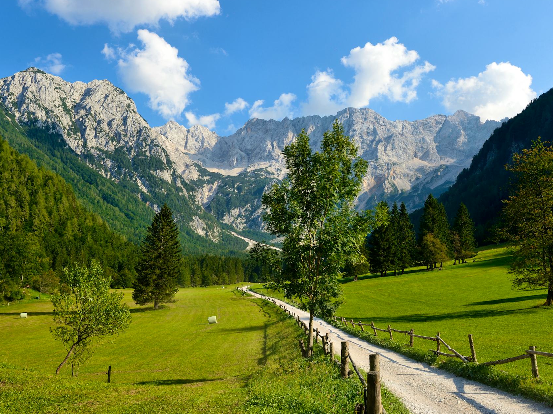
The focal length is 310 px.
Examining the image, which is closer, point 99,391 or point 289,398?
point 289,398

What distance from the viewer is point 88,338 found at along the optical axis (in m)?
36.5

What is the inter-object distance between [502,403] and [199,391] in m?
17.0

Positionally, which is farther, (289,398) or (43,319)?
(43,319)

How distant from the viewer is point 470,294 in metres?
56.3

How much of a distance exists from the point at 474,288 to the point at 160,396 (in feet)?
204

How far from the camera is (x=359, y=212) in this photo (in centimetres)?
2336

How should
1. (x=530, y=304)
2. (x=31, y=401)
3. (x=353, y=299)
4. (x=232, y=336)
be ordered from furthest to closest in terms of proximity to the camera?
(x=353, y=299)
(x=232, y=336)
(x=530, y=304)
(x=31, y=401)

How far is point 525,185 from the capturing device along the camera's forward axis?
41343 millimetres

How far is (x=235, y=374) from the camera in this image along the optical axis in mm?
29729

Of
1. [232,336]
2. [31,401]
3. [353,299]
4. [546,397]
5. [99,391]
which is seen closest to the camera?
[546,397]

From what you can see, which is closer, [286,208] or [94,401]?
[94,401]

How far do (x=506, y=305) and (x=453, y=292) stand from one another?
60.0 feet

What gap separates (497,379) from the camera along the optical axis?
1553 centimetres

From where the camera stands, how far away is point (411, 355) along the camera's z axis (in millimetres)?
24441

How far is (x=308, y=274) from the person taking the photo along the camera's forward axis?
23727 millimetres

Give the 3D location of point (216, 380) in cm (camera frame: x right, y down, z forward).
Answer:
(-511, 1502, 2748)

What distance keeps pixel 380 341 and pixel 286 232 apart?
55.2ft

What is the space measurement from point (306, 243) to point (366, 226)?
4.60 m

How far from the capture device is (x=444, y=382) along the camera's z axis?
17115 millimetres

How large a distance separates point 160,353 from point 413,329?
31.7 m

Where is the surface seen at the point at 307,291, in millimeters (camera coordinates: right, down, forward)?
(2358, 6301, 23240)

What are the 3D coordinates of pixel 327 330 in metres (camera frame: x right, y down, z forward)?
(7.11, 17.02, 42.92)
